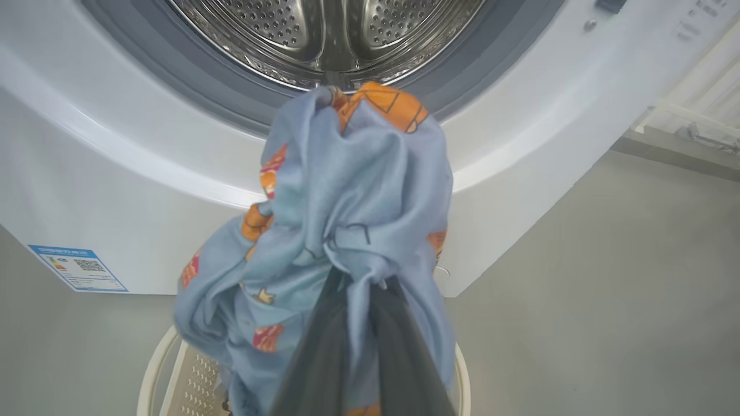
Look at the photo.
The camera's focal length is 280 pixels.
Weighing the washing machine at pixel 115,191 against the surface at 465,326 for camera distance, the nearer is the washing machine at pixel 115,191.
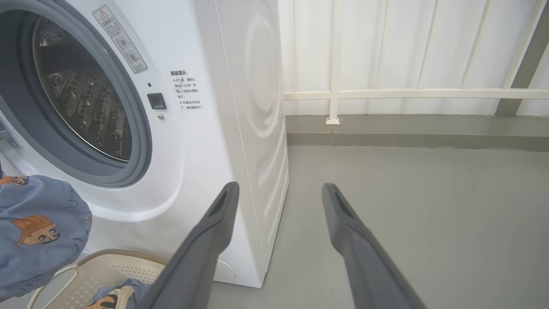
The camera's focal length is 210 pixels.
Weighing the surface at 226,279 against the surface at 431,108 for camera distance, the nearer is the surface at 226,279.
